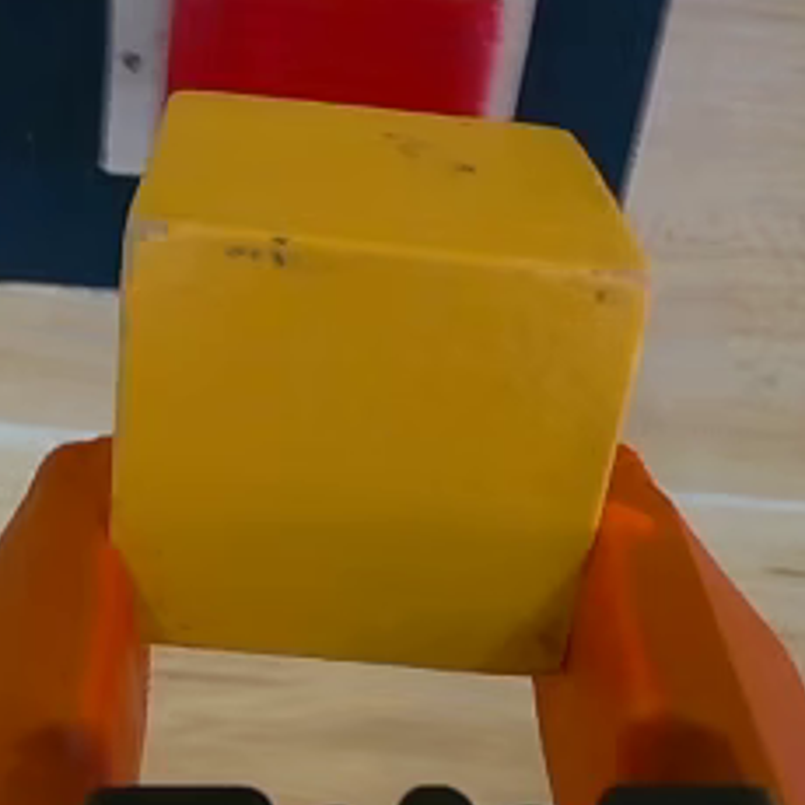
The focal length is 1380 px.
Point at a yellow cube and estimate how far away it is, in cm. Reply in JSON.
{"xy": [386, 309], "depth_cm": 11.3}
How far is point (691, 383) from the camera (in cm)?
23.2
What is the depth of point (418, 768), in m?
0.273
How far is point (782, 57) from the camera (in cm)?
20.5
